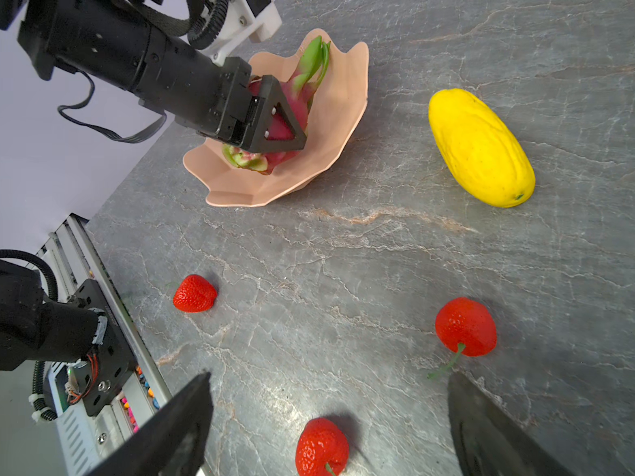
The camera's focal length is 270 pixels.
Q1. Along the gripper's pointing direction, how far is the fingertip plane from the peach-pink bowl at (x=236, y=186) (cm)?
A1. The peach-pink bowl at (x=236, y=186) is 27.4 centimeters ahead.

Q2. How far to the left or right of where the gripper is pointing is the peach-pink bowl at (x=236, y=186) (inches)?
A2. Looks like 4.4 inches left.

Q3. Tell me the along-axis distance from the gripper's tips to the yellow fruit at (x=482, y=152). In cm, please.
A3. 16.0 centimeters or so.

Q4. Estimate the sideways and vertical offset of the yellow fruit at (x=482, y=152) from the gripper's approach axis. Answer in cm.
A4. You'd move 12.7 centimeters right and 4.4 centimeters up.

